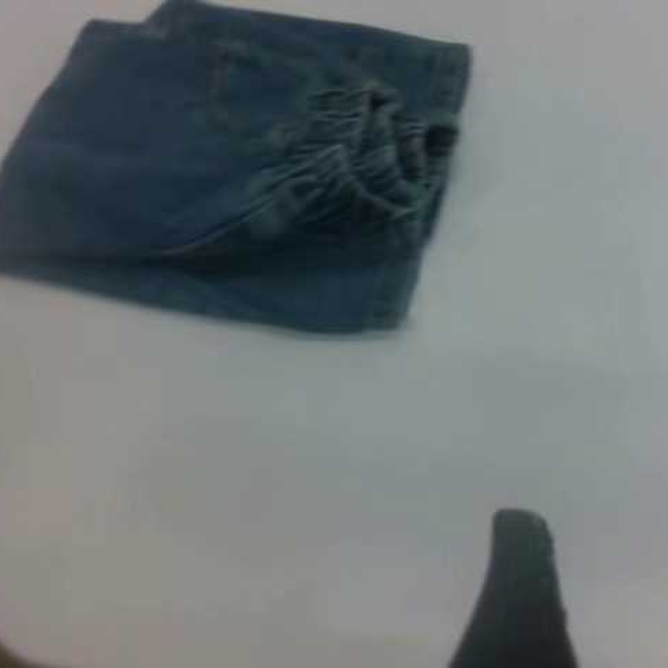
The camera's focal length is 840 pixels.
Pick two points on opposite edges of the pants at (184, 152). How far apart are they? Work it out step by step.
True size: about 27.1 cm
Opposite edges: (24, 124), (443, 198)
Size in the image = sqrt((443 - 24)^2 + (198 - 124)^2) = 425 px
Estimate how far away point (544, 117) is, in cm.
58.5
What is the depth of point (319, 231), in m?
0.49
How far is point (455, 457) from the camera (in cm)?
44.3
